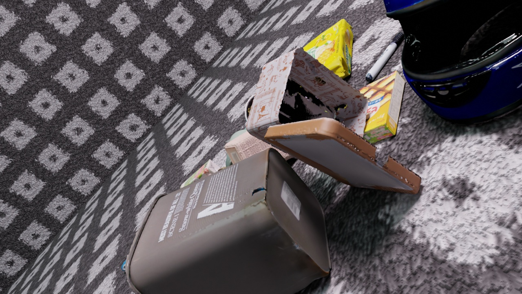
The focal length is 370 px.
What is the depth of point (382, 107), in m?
0.634
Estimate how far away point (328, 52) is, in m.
0.901
